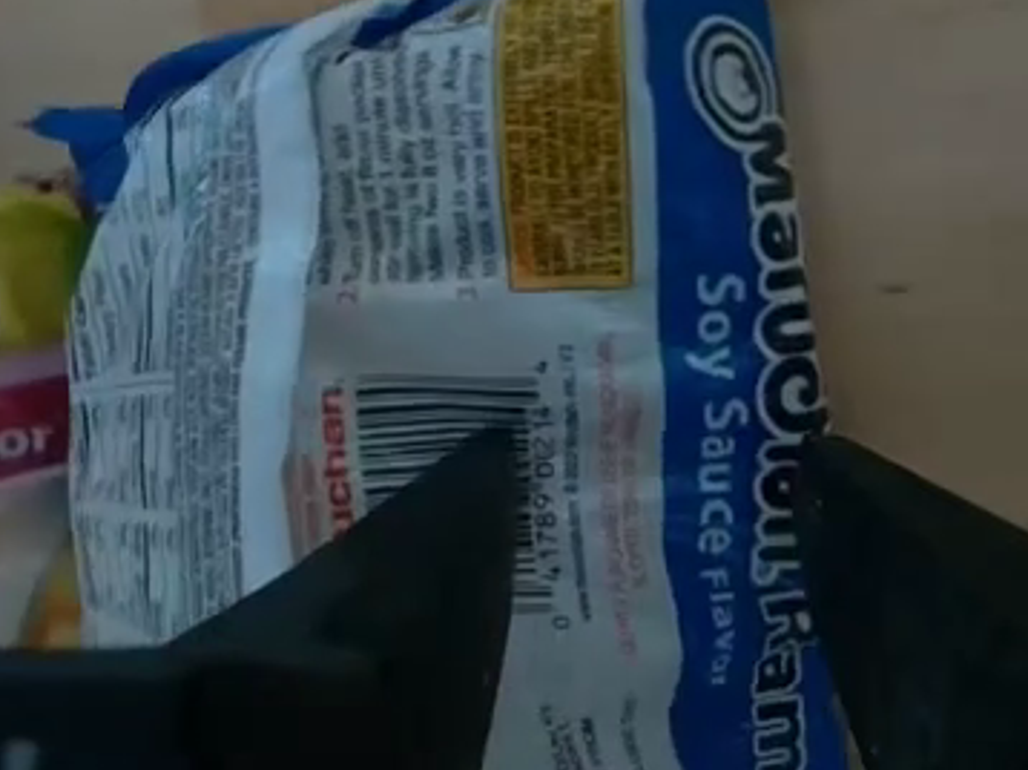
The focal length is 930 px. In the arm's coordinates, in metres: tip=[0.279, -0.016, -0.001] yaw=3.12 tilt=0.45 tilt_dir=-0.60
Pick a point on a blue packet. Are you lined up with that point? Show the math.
Blue packet: at (400, 280)
Spot straight below the gripper: (666, 475)
Error right in the image ≈ -0.025 m
Error up in the image ≈ 0.023 m
Image right, in the arm's axes = (cos(yaw), sin(yaw)) = (cos(3.12), sin(3.12)) = (-1.000, 0.022)
Image up, in the arm's axes = (-sin(yaw), cos(yaw)) = (-0.022, -1.000)
Move = error right * image right + error up * image up = -0.025 * (-1.000, 0.022) + 0.023 * (-0.022, -1.000) = (0.024, -0.024) m
Goal = tip + move = (0.279, -0.016) + (0.024, -0.024) = (0.303, -0.040) m
Length of the move = sqrt(0.024^2 + (-0.024)^2) = 0.034 m
Lined up (within 0.02 m)? 0.034 >= 0.02, so no
